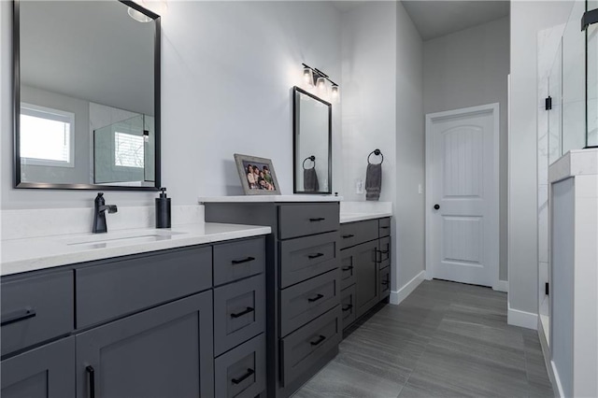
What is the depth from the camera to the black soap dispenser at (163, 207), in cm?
160.2
